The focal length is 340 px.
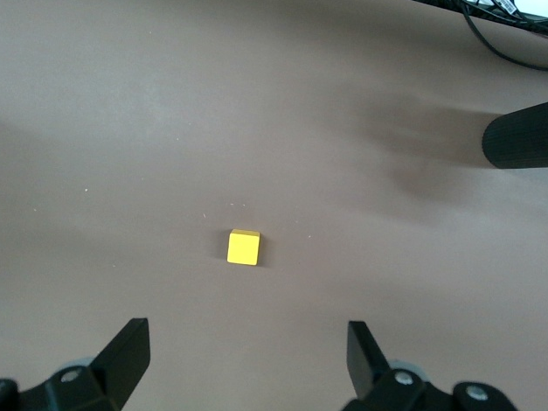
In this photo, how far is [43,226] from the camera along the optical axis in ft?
2.029

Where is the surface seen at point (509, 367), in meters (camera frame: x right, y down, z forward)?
(0.442, 0.303, 0.627)

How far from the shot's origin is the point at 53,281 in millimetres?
627

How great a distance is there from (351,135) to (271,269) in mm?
280

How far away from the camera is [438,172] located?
0.598 metres

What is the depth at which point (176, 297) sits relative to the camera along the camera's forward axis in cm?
62.6

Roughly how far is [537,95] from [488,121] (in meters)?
0.094

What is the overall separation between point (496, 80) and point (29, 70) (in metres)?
0.822

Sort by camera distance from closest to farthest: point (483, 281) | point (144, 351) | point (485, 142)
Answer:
1. point (144, 351)
2. point (485, 142)
3. point (483, 281)

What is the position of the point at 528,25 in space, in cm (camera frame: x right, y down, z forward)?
(43.6, -30.8, 57.6)

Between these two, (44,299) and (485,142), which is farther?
(44,299)

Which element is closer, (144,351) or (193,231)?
(144,351)

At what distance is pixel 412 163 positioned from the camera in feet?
1.961

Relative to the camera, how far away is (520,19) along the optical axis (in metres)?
0.574

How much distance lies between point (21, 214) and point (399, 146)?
69.9 cm

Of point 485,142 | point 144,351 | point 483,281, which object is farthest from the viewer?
point 483,281

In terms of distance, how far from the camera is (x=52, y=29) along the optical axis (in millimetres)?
588

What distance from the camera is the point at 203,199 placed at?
24.02 inches

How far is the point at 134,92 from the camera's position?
0.595 m

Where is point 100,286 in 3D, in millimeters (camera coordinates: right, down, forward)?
(-324, 151, 627)

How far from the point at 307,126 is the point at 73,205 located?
447 mm

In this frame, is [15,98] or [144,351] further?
[15,98]

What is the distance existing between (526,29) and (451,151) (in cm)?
24.1
